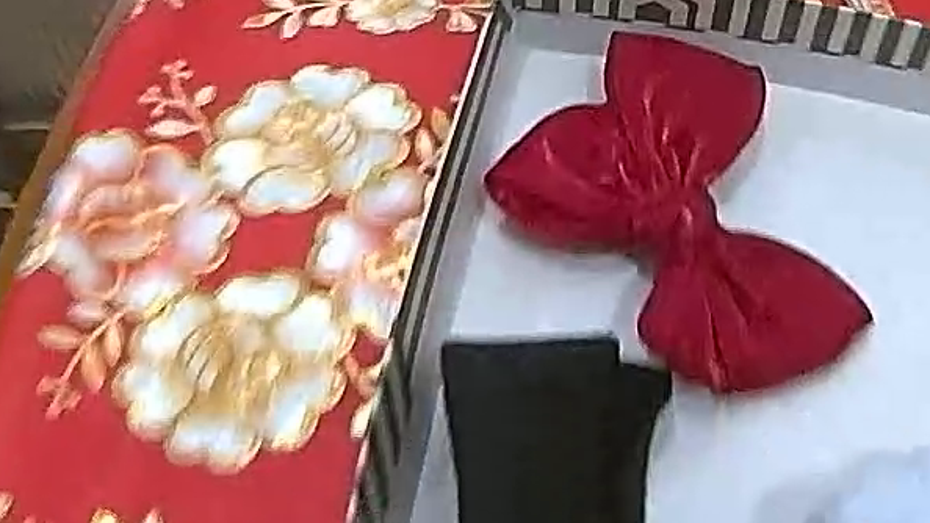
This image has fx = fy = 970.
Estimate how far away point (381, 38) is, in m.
0.300
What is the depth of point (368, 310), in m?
0.255
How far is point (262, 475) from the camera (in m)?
0.232
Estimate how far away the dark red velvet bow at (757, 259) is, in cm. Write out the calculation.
Real span ~ 9.5 cm
Opposite edges: (590, 104), (848, 344)
Span in pixels = sqrt((848 - 590)**2 + (344 - 104)**2) = 352 px
Distance from the camera = focal length * real span / span in pixels = 970 * 9.5 / 352 = 26.2 cm
